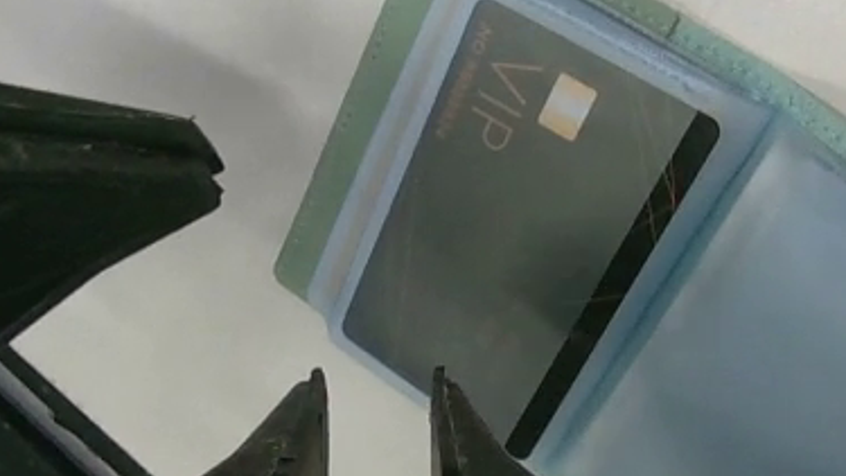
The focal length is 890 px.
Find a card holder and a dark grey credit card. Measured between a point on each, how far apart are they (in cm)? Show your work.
Card holder: pixel (838, 359), depth ≈ 14.3 cm
Dark grey credit card: pixel (551, 168), depth ≈ 17.5 cm
Gap in the image plane ≈ 5.5 cm
Depth gap = 17.5 - 14.3 = 3.2 cm
Distance = √(gap in the image plane² + depth gap²) = √(5.5² + 3.2²) = 6.4 cm
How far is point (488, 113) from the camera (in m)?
0.179
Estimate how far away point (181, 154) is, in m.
0.173
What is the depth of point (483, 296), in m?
0.191
